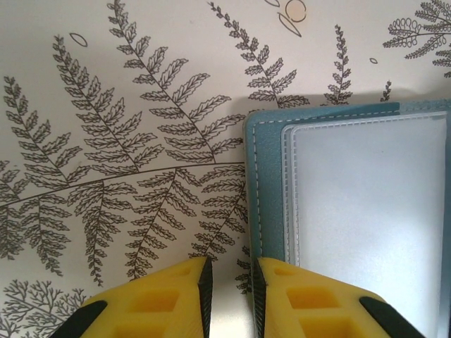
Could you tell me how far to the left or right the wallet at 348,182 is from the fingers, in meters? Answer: right: 0.041
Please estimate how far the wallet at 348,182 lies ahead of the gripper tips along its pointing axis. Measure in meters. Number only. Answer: 0.016
